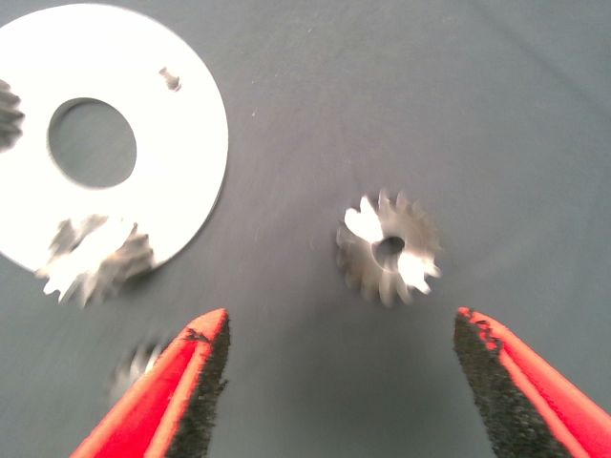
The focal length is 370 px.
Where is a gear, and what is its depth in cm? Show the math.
Pixel: (389, 240)
Edge pixels: (388, 197), (388, 305)
Apparent size = 305 - 197 = 108 px
Actual size ~ 5.9 cm
Depth = focal length * actual size / apparent size = 370 * 5.9 / 108 = 20.2 cm
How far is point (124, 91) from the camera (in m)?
0.184
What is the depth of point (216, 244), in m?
0.194
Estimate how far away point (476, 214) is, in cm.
19.7
